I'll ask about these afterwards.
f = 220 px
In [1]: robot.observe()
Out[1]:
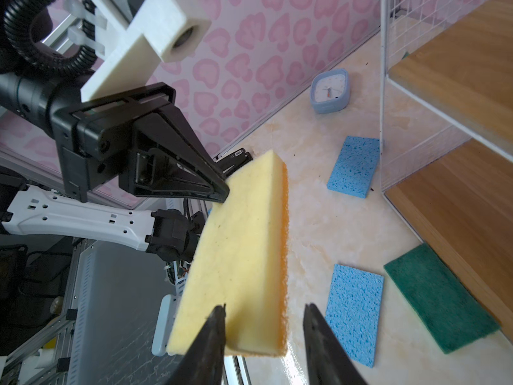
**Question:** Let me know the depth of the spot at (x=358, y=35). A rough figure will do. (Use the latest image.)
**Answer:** The camera is 647 millimeters from the spot at (x=358, y=35).

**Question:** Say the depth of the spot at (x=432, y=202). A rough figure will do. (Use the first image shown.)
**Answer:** The depth is 340 millimeters.

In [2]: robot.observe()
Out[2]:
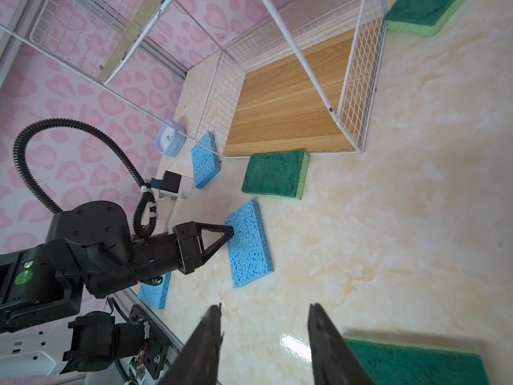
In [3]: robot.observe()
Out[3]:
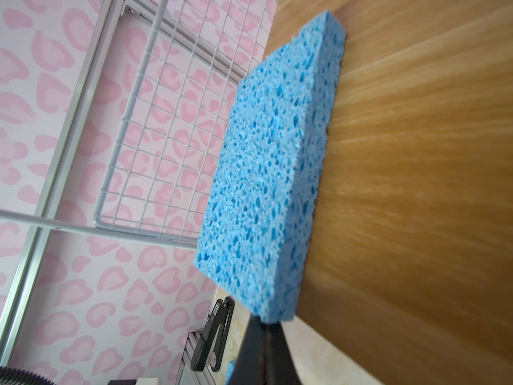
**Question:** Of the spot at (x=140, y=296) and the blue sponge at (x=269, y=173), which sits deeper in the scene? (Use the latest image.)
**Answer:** The spot at (x=140, y=296) lies farther out.

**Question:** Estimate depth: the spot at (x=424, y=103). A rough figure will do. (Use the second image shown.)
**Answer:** The depth is 248 millimeters.

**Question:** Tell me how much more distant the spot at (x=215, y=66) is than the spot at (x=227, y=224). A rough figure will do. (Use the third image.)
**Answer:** The spot at (x=215, y=66) sits 478 millimeters further back.

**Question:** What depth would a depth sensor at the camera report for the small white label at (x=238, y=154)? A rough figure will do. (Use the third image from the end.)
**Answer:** Roughly 581 millimeters.

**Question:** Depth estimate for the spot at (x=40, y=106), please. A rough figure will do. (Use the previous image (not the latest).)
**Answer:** It's 600 millimeters away.

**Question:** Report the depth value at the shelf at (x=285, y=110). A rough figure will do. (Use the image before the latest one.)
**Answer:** Looks like 385 millimeters.

